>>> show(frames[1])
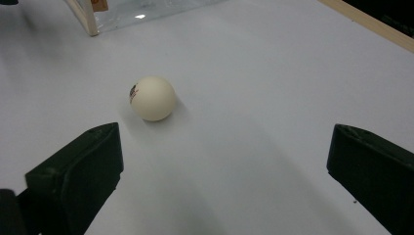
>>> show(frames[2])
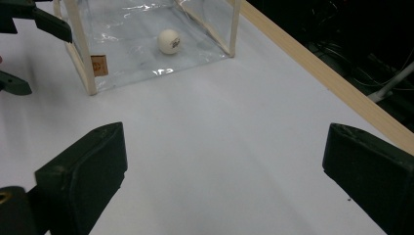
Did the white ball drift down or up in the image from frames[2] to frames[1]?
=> Down
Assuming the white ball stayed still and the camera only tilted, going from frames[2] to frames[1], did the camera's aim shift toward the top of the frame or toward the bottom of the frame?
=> Toward the top of the frame
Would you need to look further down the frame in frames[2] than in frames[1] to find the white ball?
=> No
